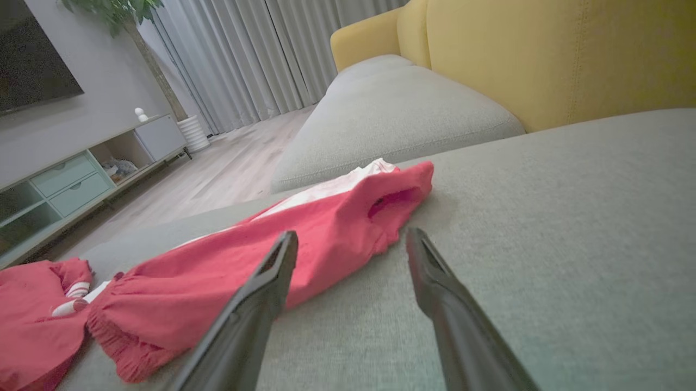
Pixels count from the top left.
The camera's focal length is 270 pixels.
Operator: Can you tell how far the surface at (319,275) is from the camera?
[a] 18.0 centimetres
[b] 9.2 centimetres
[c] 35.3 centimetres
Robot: [a]
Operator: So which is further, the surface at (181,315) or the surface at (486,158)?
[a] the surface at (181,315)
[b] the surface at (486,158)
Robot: [b]
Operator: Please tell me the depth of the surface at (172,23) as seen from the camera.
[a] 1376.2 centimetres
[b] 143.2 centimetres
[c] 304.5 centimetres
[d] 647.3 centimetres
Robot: [c]
